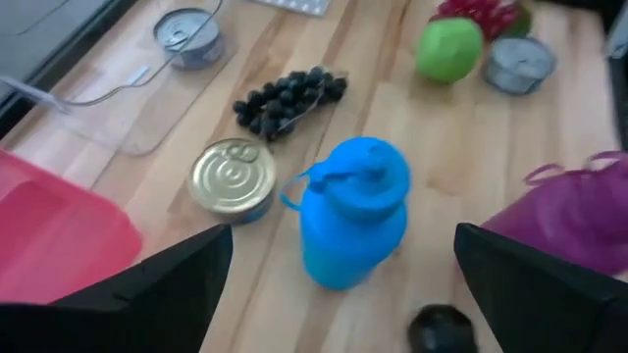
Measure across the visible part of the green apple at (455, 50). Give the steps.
Actual size: about 7.8 cm
Edge pixels: (416, 50), (481, 50)
Size in pixels = 481 - 416 = 65 px
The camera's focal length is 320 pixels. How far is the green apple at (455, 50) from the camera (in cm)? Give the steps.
Depth = focal length * actual size / size in pixels = 320 * 7.8 / 65 = 38.4 cm
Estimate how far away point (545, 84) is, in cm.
45.3
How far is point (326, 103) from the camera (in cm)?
41.6
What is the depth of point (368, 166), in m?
0.165
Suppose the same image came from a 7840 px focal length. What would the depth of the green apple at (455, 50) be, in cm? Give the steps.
Depth = focal length * actual size / size in pixels = 7840 * 7.8 / 65 = 940.8 cm
